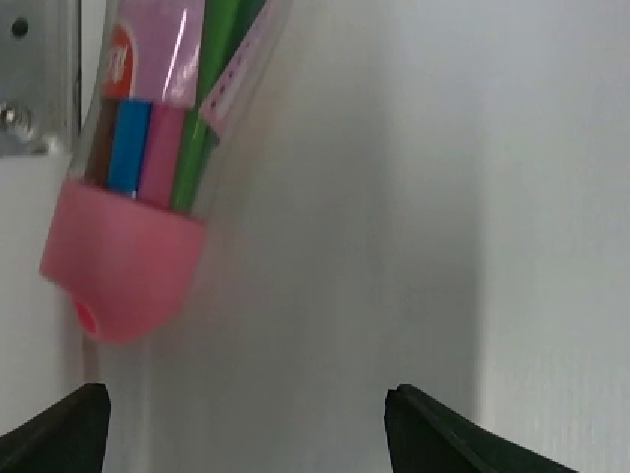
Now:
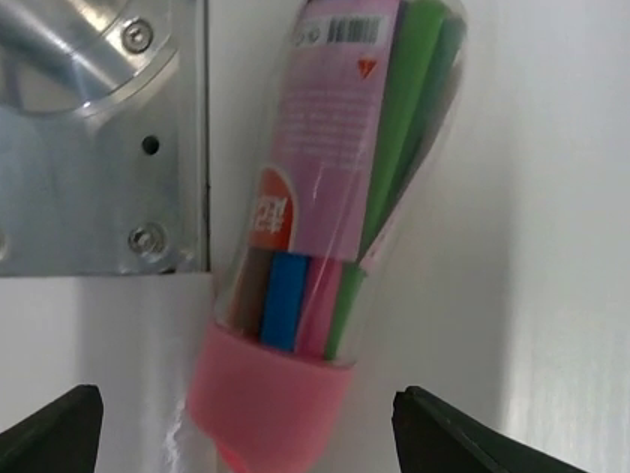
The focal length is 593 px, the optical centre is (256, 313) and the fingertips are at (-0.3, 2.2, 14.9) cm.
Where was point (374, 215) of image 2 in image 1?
[212, 64]
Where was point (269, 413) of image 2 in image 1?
[116, 260]
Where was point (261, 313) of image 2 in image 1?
[108, 161]
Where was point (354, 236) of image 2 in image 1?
[191, 81]
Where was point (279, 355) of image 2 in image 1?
[126, 202]
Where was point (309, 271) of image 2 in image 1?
[151, 118]
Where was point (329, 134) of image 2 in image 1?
out of view
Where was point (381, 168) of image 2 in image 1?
[217, 15]
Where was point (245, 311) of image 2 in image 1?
[95, 162]
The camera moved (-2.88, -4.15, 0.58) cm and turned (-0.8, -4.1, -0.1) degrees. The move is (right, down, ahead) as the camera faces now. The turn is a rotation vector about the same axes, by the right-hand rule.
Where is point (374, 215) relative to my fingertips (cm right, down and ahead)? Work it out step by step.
In image 1: (212, 64)
Lens distortion: small
Corrected for the turn = (212, 64) rotated by (0.8, 4.1, 0.1) degrees = (255, 55)
Parallax in y = 55 - 215 = -160 px
Pixels from centre = 55 - 313 = -258 px
Depth = (focal length · move down - pixels from centre · move ahead) / parallax = (593 · (-4.15) - (-258) · 0.58) / (-160) = (-2460.95 - (-149.64)) / (-160) = -2311.31 / (-160) = 14.4 cm
Right of the camera = (x - centre x) · depth / focal length = (374 - 256) · 14.4 / 593 = 2.9 cm
Down from the camera = (y - centre y) · depth / focal length = (215 - 313) · 14.4 / 593 = -2.4 cm
From the fingertips = (right, down, depth) - fingertips = (2.9, -2.4, 14.4) - (-0.3, 2.2, 14.9) = (3.2, -4.6, -0.5) cm
Between the fingers? no
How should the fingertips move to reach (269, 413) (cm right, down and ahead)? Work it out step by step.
In image 1: (116, 260)
Lens distortion: small
Corrected for the turn = (116, 260) rotated by (0.8, 4.1, 0.1) degrees = (160, 252)
Parallax in y = 252 - 413 = -161 px
Pixels from centre = 252 - 313 = -61 px
Depth = (focal length · move down - pixels from centre · move ahead) / parallax = (593 · (-4.15) - (-61) · 0.58) / (-161) = (-2460.95 - (-35.38)) / (-161) = -2425.57 / (-161) = 15.1 cm
Right of the camera = (x - centre x) · depth / focal length = (269 - 256) · 15.1 / 593 = 0.3 cm
Down from the camera = (y - centre y) · depth / focal length = (413 - 313) · 15.1 / 593 = 2.5 cm
From the fingertips = (right, down, depth) - fingertips = (0.3, 2.5, 15.1) - (-0.3, 2.2, 14.9) = (0.6, 0.3, 0.2) cm
Between the fingers? yes
